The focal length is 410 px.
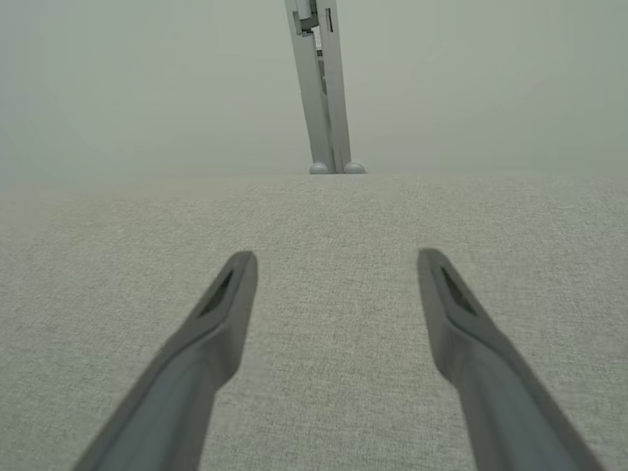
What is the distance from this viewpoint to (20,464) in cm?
21.8

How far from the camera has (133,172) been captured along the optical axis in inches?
35.97

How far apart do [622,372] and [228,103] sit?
72.0 centimetres

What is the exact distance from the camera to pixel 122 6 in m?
0.705

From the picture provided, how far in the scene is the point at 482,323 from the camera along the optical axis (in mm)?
82

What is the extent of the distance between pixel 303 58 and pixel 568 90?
0.426m

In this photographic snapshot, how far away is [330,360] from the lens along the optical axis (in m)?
0.239

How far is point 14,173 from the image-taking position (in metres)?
1.009

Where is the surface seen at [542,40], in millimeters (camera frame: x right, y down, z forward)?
(339, -289, 585)

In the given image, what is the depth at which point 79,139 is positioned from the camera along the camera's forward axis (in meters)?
0.901

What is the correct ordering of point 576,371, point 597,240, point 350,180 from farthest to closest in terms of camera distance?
point 350,180 > point 597,240 > point 576,371

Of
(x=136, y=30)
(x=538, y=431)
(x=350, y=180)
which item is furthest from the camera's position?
(x=136, y=30)

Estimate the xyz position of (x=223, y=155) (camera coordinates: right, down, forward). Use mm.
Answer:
(-186, -164, 837)

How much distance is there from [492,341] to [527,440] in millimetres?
20

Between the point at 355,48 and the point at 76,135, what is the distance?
644mm

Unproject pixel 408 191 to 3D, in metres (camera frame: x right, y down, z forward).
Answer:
(0.094, -0.043, 0.399)

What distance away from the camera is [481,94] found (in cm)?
64.9

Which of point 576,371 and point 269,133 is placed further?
point 269,133

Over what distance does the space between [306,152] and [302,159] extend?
0.018 metres

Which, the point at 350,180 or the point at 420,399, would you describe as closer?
the point at 420,399

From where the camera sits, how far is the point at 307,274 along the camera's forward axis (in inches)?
11.96

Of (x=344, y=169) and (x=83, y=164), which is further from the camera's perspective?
(x=83, y=164)

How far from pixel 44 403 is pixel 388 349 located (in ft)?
0.688
